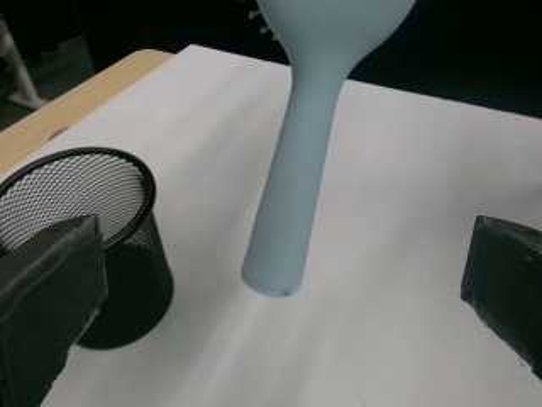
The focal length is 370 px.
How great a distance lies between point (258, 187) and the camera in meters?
0.349

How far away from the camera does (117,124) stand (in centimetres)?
41.3

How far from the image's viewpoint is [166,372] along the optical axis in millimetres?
225

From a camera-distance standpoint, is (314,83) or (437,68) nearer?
(314,83)

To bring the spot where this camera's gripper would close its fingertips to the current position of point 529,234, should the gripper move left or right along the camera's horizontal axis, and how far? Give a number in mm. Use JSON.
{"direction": "right", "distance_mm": 44}

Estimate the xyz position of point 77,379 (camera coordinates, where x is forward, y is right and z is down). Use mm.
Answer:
(218, -120, 108)

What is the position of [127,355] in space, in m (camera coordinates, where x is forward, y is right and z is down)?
(0.231, -0.093, 0.098)

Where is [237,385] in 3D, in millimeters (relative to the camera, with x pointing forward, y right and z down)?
(223, -21, 112)

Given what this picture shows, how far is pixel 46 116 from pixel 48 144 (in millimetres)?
103

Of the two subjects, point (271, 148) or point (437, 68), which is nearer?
point (271, 148)

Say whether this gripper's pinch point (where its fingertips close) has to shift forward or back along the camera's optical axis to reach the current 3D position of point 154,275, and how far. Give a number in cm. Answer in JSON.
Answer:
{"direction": "forward", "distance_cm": 11.1}

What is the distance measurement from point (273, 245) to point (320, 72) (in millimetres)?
71

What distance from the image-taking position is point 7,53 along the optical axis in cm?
147.3

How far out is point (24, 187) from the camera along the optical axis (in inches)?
8.05

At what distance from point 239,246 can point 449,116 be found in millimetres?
320

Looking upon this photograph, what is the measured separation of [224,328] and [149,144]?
226 millimetres

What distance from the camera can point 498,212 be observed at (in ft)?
1.127

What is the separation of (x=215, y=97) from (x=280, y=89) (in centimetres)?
8.6

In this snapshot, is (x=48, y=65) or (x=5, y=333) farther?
(x=48, y=65)

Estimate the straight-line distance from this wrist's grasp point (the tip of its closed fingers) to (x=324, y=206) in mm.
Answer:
228

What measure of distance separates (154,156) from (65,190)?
15.5 cm

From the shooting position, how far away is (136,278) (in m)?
0.207

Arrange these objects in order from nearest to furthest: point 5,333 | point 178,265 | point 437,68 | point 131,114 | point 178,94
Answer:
point 5,333
point 178,265
point 131,114
point 178,94
point 437,68

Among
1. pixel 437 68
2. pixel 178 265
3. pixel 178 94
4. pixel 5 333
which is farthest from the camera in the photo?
pixel 437 68

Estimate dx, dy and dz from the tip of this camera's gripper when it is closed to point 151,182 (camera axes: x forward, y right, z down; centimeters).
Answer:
(9.0, -7.1, -1.8)

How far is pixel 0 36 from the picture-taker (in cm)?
142.3

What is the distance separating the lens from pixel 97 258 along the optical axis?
0.080m
